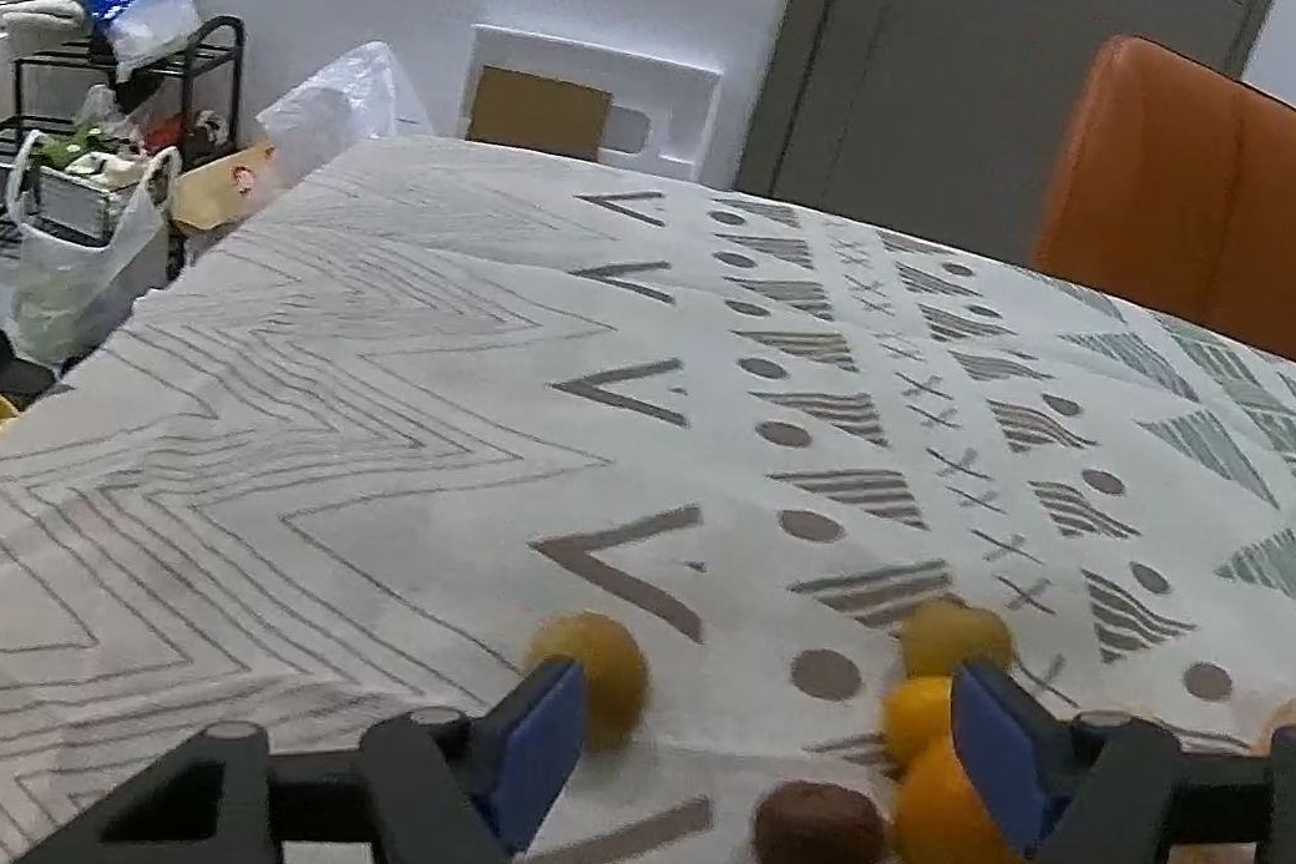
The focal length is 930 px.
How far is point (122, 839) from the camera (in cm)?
6.6
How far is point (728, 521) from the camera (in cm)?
25.4
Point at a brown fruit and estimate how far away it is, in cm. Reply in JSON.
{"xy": [815, 834], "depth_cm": 16.7}
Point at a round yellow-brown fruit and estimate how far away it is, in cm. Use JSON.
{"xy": [607, 660], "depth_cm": 18.5}
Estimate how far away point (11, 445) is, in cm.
19.5
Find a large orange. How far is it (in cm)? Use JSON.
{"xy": [953, 852], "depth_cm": 16.5}
